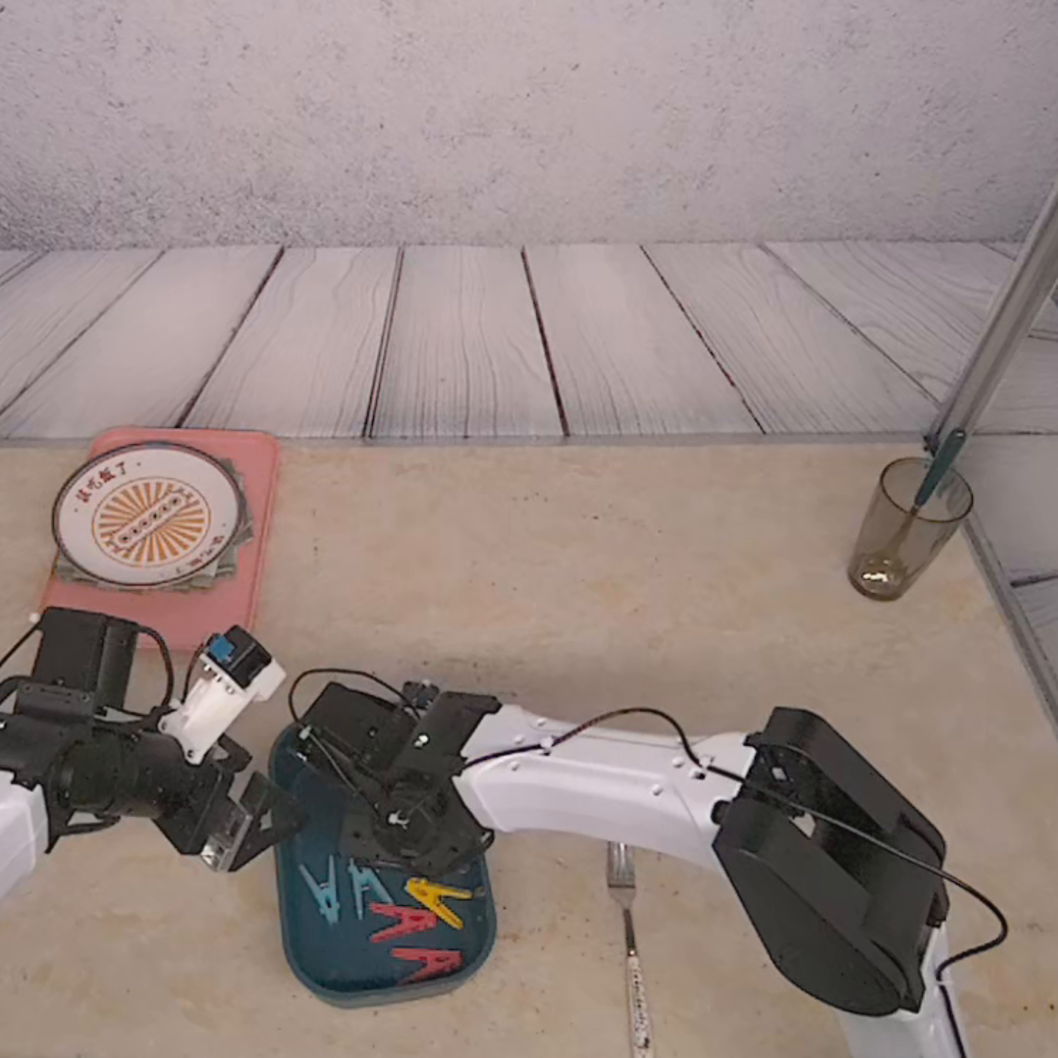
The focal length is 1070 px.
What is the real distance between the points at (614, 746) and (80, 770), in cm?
30.2
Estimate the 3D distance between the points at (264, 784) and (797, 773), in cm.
34.1
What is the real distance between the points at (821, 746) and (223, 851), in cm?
39.3
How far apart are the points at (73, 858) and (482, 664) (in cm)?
41.2
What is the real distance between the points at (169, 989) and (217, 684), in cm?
28.9
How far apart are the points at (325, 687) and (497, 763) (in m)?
0.166
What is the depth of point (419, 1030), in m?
0.829
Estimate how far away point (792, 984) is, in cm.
54.6
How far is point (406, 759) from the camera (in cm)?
67.7
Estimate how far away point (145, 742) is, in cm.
72.2
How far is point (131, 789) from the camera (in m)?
0.695
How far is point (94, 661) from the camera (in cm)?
66.8
